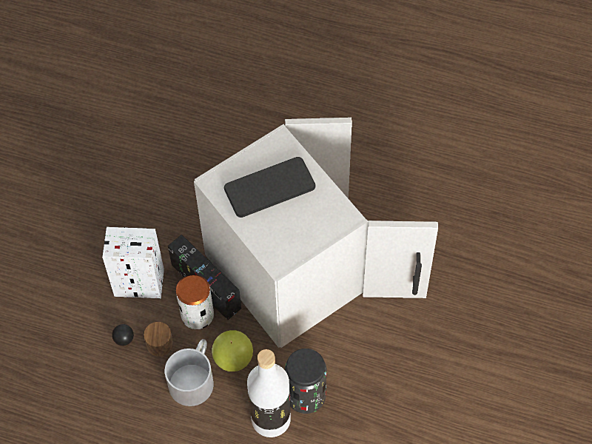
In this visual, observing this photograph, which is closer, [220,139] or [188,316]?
[188,316]

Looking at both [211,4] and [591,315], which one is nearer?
[591,315]

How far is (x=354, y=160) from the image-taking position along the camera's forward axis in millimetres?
2841

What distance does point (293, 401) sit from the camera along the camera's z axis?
252.6 cm

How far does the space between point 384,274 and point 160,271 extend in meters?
0.452

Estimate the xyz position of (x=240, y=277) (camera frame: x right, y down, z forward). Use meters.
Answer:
(-0.107, 0.107, 2.576)

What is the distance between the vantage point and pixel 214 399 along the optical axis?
2.583 metres

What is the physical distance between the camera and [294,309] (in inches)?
99.38

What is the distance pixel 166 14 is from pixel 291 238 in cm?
85.0

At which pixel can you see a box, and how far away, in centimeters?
(133, 262), 255.1 centimeters

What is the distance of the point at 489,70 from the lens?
2.949 meters

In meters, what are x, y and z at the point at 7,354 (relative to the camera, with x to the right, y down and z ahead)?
(-0.573, 0.262, 2.634)

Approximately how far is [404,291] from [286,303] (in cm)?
29.3

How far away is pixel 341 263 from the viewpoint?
250.1 cm

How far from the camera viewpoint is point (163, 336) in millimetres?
2594

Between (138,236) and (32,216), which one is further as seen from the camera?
(32,216)

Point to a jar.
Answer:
[306,380]

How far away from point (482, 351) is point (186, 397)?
0.588 metres

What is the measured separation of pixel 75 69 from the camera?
2.964 m
